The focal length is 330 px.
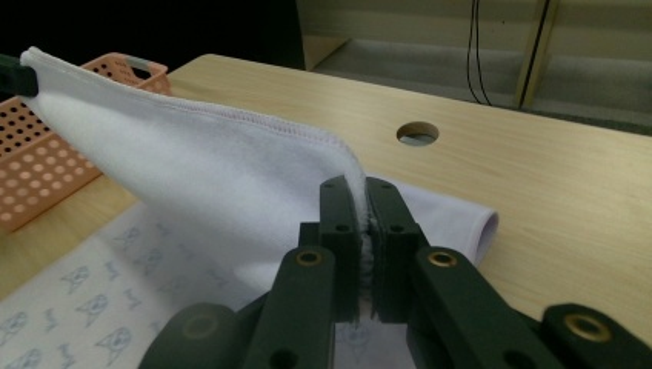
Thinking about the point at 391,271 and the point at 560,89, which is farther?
the point at 560,89

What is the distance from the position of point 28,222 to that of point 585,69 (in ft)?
6.406

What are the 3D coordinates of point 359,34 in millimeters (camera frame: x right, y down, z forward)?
(170, -747, 1648)

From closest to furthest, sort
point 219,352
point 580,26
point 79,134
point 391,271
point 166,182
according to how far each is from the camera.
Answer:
point 219,352 < point 391,271 < point 166,182 < point 79,134 < point 580,26

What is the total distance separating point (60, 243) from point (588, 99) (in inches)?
68.31

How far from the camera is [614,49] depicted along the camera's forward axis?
1117 millimetres

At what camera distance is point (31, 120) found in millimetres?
536

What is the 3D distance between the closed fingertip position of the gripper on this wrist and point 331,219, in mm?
30

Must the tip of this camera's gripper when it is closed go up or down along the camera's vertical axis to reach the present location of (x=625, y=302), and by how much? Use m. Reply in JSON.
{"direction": "down", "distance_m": 0.071}

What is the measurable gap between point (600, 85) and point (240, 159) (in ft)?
5.834

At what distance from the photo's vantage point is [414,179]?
13.50 inches

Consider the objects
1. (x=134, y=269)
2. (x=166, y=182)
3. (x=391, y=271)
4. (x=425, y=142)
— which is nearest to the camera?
(x=391, y=271)

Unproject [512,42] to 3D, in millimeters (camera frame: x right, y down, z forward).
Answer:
(721, -548, 1268)

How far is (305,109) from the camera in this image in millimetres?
481

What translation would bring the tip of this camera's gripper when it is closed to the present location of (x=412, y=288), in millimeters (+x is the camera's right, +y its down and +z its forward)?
(12, 16, -35)

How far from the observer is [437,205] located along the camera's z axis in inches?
10.84

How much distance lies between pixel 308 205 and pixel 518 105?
1.545 meters

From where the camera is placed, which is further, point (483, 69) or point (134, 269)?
point (483, 69)

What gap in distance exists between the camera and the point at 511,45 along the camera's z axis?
1.276 metres

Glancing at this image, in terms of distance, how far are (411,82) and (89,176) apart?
1598 millimetres

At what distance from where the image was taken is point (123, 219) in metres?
0.377

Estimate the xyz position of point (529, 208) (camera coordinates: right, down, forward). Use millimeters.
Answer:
(181, 20, 292)

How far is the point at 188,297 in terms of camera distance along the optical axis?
282 millimetres

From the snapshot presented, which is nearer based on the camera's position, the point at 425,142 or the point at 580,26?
the point at 425,142

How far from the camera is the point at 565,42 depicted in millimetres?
1175

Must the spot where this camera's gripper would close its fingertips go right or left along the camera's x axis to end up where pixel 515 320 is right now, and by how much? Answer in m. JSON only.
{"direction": "right", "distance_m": 0.022}

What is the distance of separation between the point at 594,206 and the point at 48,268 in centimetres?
52.6
